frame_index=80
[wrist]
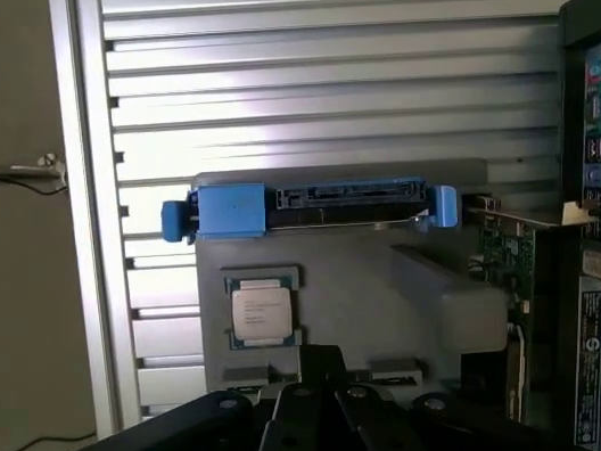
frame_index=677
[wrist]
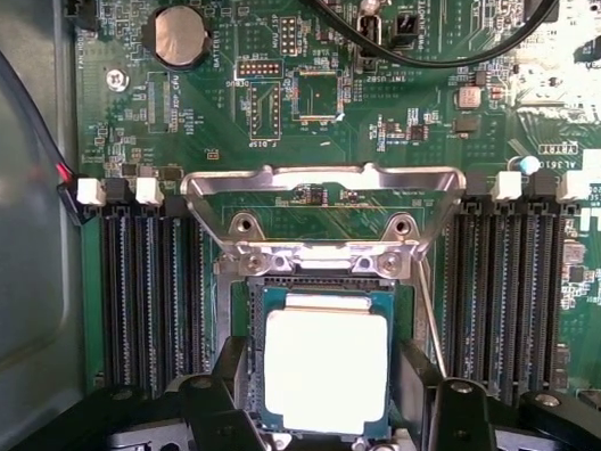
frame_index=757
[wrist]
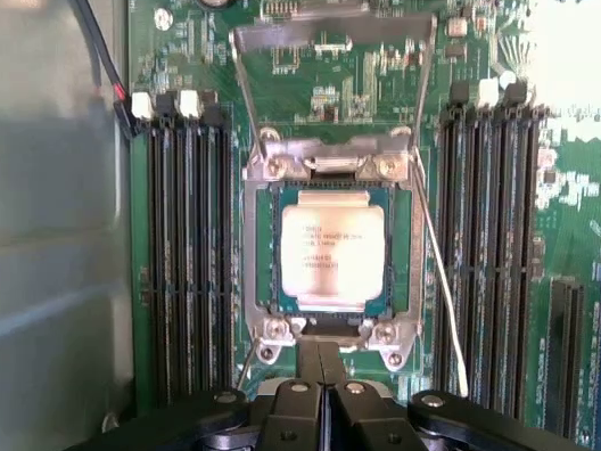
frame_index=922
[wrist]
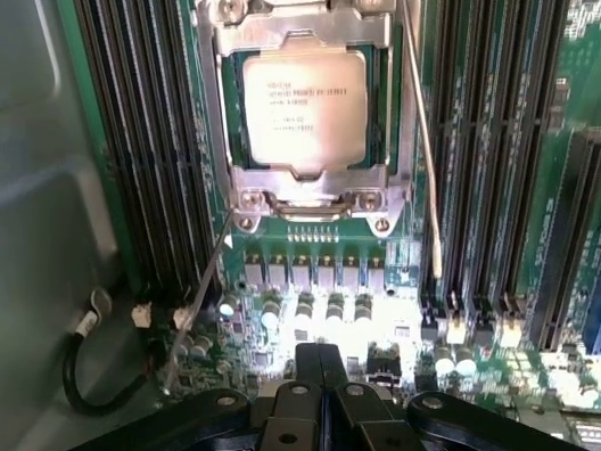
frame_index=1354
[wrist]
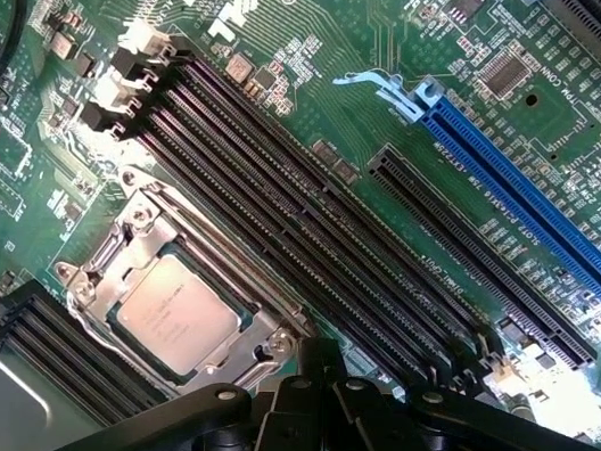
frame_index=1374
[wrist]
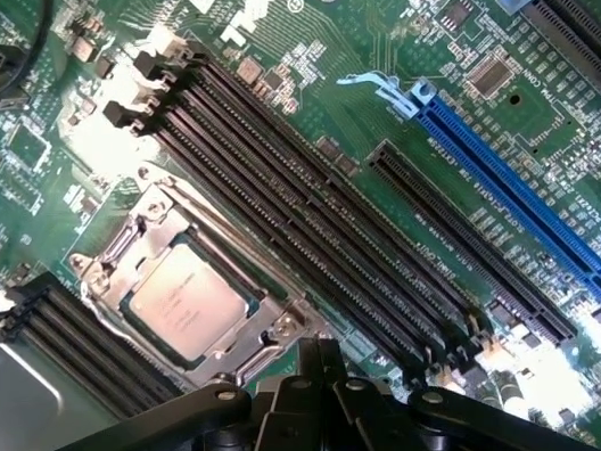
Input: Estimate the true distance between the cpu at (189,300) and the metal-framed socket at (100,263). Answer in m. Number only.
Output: 0.043
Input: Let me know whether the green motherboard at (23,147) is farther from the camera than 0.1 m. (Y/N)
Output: Y
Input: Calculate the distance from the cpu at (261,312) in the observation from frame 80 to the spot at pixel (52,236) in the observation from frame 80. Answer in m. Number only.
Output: 0.988
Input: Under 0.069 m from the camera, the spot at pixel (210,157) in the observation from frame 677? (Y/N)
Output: N
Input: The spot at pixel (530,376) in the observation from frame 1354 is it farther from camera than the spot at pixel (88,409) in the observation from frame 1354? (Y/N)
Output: N
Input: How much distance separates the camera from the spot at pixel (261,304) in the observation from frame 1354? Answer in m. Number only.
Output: 0.164
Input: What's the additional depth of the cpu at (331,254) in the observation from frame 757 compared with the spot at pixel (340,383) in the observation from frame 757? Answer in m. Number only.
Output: 0.075
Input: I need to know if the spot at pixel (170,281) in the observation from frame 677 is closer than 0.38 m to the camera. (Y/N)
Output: Y
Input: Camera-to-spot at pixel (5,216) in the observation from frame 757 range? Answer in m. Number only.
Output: 0.128
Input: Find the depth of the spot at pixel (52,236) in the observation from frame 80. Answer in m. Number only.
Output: 1.100
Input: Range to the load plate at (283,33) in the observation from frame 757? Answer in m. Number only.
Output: 0.135
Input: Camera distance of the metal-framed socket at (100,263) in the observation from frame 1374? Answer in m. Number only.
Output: 0.188
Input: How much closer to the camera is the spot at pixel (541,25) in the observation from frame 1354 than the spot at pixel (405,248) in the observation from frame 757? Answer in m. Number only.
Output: 0.070
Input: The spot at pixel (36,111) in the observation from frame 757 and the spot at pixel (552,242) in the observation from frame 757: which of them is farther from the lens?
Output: spot at pixel (552,242) in the observation from frame 757
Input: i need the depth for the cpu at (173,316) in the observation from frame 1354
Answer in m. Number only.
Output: 0.170
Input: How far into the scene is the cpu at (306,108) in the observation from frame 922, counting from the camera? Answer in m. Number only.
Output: 0.160
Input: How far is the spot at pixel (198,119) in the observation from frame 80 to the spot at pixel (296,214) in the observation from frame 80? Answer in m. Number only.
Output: 0.176
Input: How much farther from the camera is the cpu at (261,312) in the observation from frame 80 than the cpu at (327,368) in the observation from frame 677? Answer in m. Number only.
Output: 0.157
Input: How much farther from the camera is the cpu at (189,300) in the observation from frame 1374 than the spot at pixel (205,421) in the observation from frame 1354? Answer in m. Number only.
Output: 0.086
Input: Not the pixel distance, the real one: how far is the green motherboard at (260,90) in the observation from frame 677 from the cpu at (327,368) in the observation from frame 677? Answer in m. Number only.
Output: 0.102
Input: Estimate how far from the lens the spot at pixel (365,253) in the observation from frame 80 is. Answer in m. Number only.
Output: 0.328
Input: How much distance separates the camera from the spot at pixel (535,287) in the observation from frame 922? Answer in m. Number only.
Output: 0.186
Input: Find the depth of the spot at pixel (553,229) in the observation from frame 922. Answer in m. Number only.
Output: 0.174
